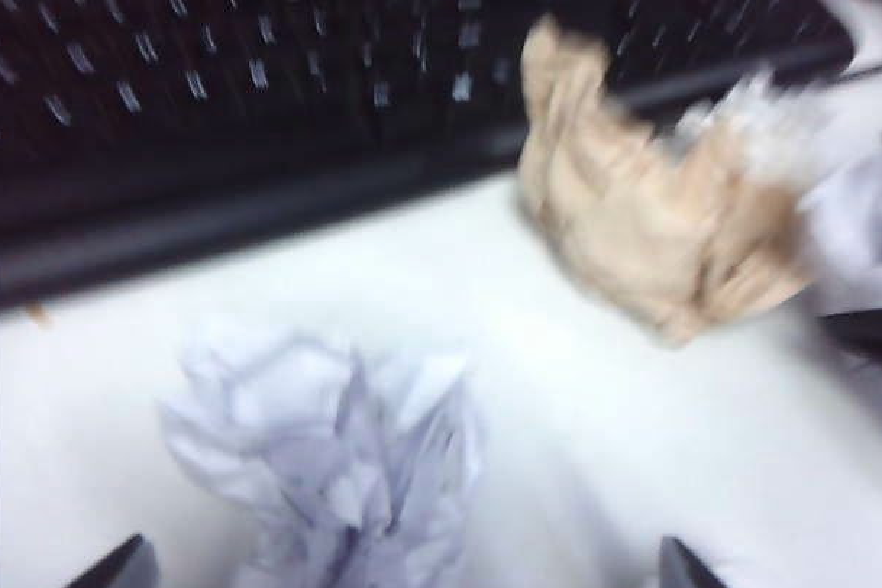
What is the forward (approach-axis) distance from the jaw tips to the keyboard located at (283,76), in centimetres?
15.8 centimeters
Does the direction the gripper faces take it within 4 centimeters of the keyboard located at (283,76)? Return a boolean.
False
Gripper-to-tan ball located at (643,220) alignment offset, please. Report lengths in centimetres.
Right 5.8 centimeters, up 0.4 centimeters
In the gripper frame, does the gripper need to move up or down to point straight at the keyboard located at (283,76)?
Up
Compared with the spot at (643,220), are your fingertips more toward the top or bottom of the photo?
Bottom
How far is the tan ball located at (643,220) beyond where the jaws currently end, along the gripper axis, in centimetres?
10.6 centimeters
